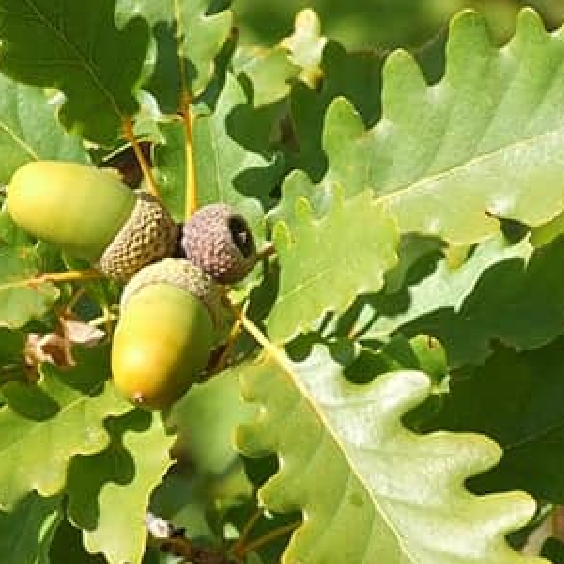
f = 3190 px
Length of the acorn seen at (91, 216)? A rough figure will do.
3 cm

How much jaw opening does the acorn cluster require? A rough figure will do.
4 cm

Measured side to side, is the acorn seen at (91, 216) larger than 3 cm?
no

